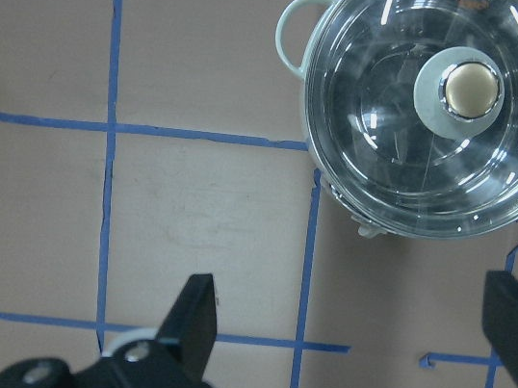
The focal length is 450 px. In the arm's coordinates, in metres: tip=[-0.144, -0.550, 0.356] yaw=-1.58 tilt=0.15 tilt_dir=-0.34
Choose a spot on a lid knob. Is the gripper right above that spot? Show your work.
Lid knob: pixel (472, 86)
Spot straight below the gripper: (318, 190)
Error right in the picture ≈ 0.103 m
Error up in the picture ≈ 0.090 m
Picture right, in the arm's axes = (cos(yaw), sin(yaw)) = (cos(-1.58), sin(-1.58)) = (-0.009, -1.000)
Picture up, in the arm's axes = (-sin(yaw), cos(yaw)) = (1.000, -0.009)
Move = error right × picture right + error up × picture up = 0.103 × (-0.009, -1.000) + 0.090 × (1.000, -0.009) = (0.089, -0.104) m
Target = tip + move = (-0.144, -0.550) + (0.089, -0.104) = (-0.055, -0.654) m
Length of the move = √(0.089² + (-0.104)²) = 0.137 m
Lined up (within 0.02 m)? 0.137 ≥ 0.02, so no
